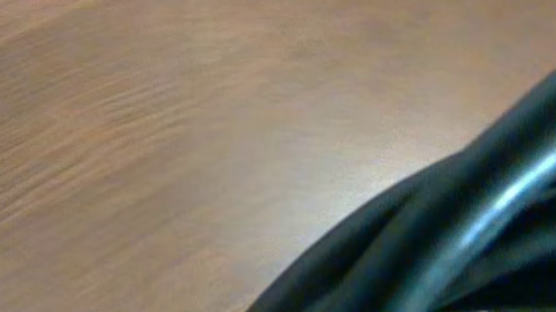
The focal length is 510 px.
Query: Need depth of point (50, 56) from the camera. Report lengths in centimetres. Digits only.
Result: 32.8
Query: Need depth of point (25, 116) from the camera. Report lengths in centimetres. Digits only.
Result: 31.7
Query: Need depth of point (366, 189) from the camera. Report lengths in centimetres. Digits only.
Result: 41.1
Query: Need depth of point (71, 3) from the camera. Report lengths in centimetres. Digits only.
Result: 33.7
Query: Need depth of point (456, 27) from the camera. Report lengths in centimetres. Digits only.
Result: 46.5
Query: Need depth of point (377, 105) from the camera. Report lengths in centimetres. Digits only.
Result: 42.3
